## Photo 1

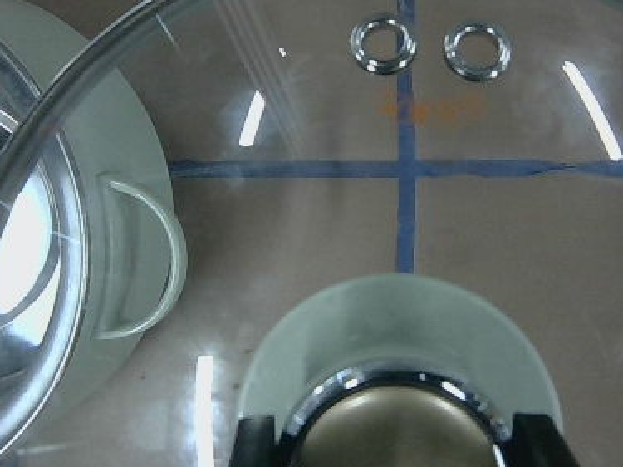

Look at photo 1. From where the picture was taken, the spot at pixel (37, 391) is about 34.9 cm away.
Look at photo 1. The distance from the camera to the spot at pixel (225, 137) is 43.3 cm.
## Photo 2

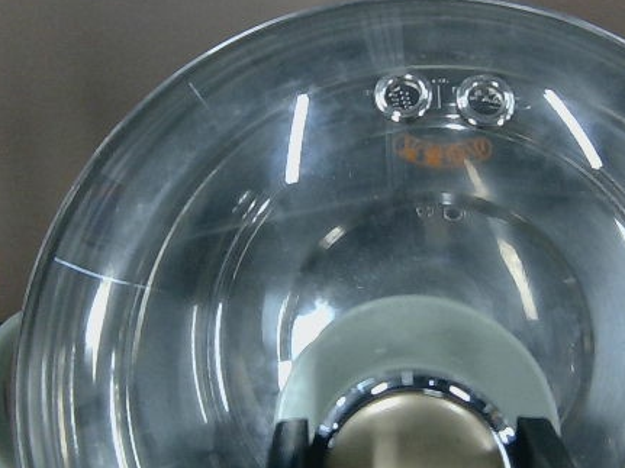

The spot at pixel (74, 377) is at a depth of 21.6 cm.
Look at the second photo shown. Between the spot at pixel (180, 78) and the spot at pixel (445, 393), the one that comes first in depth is the spot at pixel (445, 393).
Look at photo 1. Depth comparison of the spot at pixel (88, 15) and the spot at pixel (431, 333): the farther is the spot at pixel (88, 15).
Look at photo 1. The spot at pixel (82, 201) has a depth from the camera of 32.8 cm.
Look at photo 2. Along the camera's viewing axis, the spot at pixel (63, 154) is 36.3 cm out.
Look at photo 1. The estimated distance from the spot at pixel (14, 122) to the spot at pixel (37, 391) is 14.5 cm.
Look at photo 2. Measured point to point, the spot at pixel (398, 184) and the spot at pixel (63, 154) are 20.8 cm apart.
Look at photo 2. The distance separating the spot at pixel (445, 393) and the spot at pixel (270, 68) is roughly 11.3 cm.
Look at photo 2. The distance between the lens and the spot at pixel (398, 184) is 23.4 cm.
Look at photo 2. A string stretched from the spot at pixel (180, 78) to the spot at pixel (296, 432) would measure 11.0 cm.
